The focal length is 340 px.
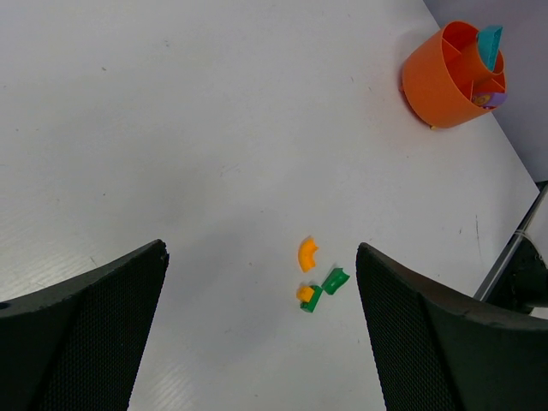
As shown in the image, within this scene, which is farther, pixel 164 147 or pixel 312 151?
pixel 312 151

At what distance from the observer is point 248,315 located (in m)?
0.376

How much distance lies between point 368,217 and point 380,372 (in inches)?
14.91

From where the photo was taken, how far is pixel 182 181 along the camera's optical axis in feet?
1.228

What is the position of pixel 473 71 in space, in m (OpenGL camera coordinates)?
(0.291, 0.197, -0.479)

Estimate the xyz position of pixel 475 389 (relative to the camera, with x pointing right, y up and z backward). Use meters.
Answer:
(0.039, -0.035, -0.063)

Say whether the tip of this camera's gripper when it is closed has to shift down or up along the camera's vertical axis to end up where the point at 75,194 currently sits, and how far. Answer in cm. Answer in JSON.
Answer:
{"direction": "up", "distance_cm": 3.0}

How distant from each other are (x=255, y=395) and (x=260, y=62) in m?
0.410

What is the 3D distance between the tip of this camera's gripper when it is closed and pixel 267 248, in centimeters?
25.4

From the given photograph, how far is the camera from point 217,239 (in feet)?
1.241

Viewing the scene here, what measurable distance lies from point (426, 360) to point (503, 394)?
23 mm

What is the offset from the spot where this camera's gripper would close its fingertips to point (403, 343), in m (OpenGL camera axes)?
(0.043, -0.021, 0.056)

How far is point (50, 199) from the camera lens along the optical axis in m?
0.317

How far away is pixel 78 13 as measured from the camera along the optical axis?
1.186ft

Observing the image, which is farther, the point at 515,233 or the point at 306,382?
the point at 515,233

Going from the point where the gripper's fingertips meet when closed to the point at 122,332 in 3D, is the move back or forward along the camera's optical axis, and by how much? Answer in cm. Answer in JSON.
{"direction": "back", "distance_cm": 4.1}

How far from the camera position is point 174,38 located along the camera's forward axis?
40.4 cm

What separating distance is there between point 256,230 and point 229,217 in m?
0.037

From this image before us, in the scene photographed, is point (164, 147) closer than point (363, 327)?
Yes

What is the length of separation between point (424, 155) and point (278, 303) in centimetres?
35.3

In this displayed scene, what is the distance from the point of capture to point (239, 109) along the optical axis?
16.65 inches

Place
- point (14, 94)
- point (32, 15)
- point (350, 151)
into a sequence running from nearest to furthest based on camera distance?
point (14, 94) < point (32, 15) < point (350, 151)

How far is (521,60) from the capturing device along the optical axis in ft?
2.040

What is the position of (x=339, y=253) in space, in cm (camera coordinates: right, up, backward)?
(8.8, -6.0, -44.5)

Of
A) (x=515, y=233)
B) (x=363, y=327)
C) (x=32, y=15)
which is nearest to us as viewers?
(x=32, y=15)

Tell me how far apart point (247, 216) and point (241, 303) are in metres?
0.100

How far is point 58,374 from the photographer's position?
77 mm
